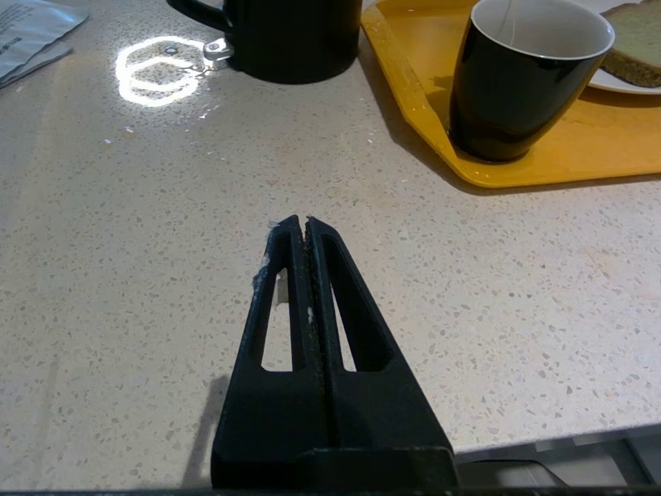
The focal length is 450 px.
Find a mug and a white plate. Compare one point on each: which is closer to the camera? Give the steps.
Mug: pixel (538, 42), depth ~ 33.8 cm
White plate: pixel (605, 81), depth ~ 40.3 cm
Depths: 33.8 < 40.3
Closer: mug
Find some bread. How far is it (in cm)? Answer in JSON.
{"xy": [654, 56], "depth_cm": 40.4}
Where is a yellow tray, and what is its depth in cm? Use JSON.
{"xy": [623, 135], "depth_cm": 37.8}
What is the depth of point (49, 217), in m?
0.328
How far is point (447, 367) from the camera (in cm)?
25.9
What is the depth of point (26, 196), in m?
0.340
